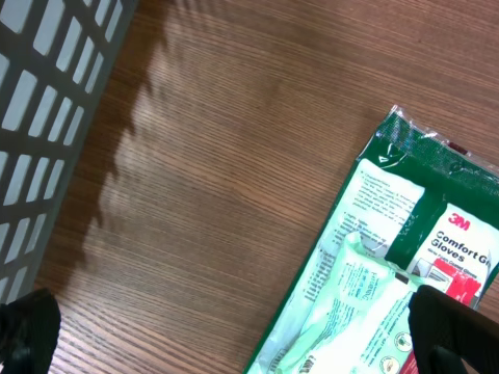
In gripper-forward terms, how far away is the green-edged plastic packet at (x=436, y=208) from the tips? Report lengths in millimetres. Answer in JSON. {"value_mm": 150}
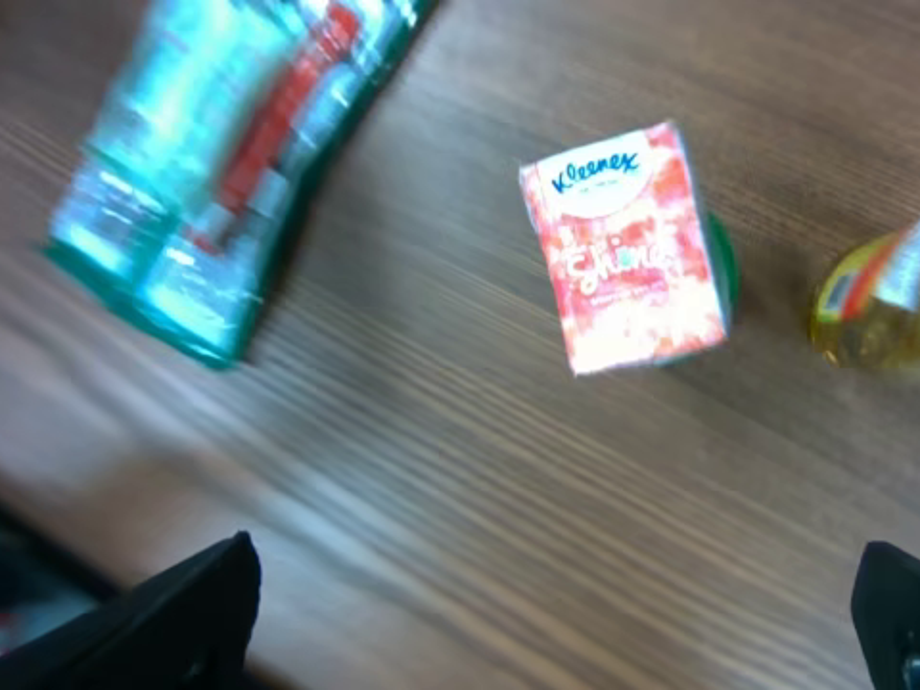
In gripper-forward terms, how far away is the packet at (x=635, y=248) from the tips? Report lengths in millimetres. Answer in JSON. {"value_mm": 124}
